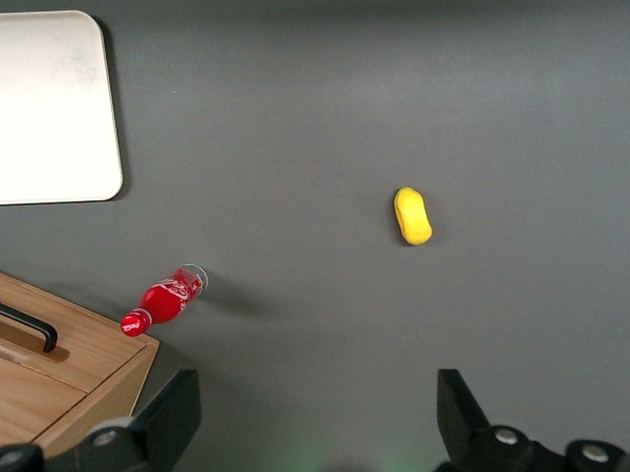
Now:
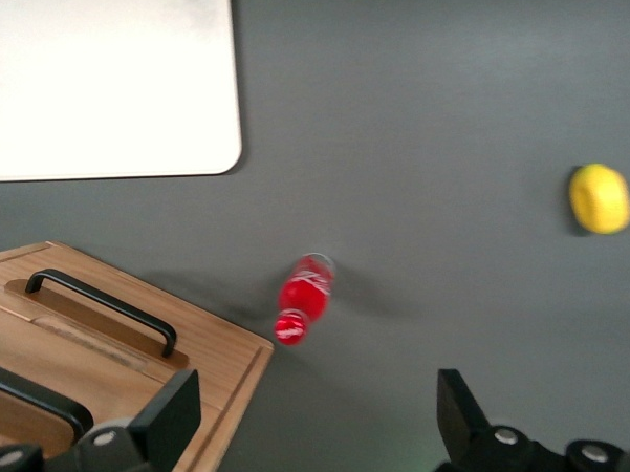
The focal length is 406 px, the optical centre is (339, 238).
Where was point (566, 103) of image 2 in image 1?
[384, 139]
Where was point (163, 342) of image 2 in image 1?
[44, 340]
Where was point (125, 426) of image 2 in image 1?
on the gripper
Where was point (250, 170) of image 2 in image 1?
[132, 197]
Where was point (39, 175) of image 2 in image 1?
out of view
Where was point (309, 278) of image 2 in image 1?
[166, 284]
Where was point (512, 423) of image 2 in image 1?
[367, 404]
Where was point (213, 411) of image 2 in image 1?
[79, 393]
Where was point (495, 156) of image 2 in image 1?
[331, 182]
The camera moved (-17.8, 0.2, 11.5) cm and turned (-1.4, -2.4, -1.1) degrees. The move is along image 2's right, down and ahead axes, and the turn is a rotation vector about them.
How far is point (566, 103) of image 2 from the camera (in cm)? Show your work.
Same point in image 1: (384, 139)
Lens distortion: small
With the camera's turn undone = (384, 139) rotated by (1.4, 2.4, 1.1) degrees = (404, 129)
Parallax in x = 404 - 566 = -162 px
Pixels from centre = 404 - 339 = 65 px
Depth = (focal length × move right - pixels from centre × move ahead) / parallax = (406 × (-17.8) - 65 × 11.5) / (-162) = (-7226.8 - 747.5) / (-162) = -7974.3 / (-162) = 49.2 cm
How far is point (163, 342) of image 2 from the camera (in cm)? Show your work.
Same point in image 1: (44, 340)
Lens distortion: small
With the camera's turn undone = (44, 340) rotated by (1.4, 2.4, 1.1) degrees = (69, 321)
Parallax in x = 69 - 163 = -94 px
Pixels from centre = 69 - 339 = -270 px
Depth = (focal length × move right - pixels from centre × move ahead) / parallax = (406 × (-17.8) - (-270) × 11.5) / (-94) = (-7226.8 - (-3105)) / (-94) = -4121.8 / (-94) = 43.8 cm
